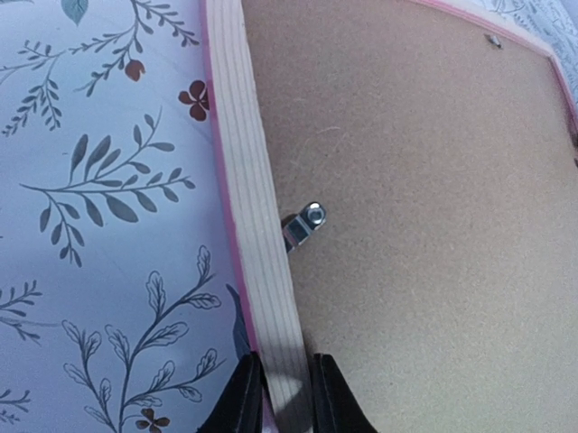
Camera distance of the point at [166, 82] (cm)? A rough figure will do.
11 centimetres
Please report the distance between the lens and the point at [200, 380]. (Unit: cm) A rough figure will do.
10 centimetres
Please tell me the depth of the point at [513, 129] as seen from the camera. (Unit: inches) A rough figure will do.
6 inches
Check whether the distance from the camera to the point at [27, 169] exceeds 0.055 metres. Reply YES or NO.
YES
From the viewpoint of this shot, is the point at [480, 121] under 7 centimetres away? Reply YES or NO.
NO
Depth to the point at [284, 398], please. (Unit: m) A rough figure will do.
0.09 metres
